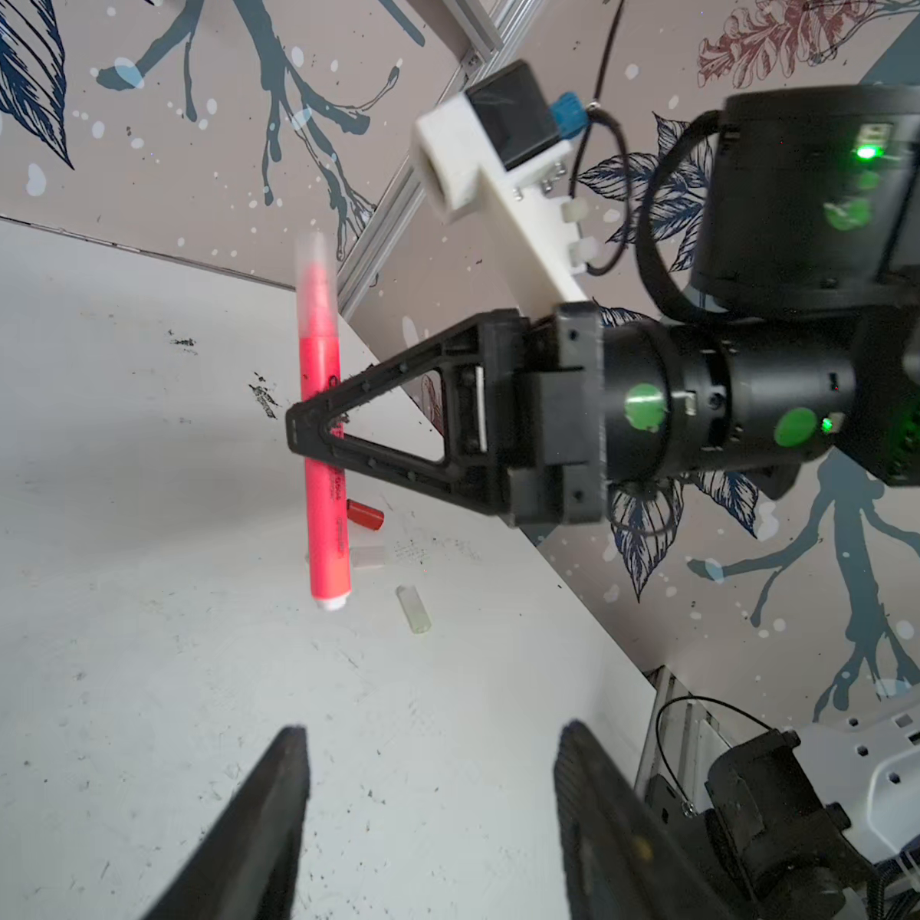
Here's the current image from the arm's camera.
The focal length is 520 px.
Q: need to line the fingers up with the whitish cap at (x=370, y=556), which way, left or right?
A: Left
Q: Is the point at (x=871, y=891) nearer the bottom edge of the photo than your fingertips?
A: Yes
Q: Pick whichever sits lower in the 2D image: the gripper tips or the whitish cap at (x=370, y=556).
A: The gripper tips
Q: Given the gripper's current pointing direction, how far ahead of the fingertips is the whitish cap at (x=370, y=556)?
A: ~31.4 centimetres
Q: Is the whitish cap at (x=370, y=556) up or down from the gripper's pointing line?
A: Down
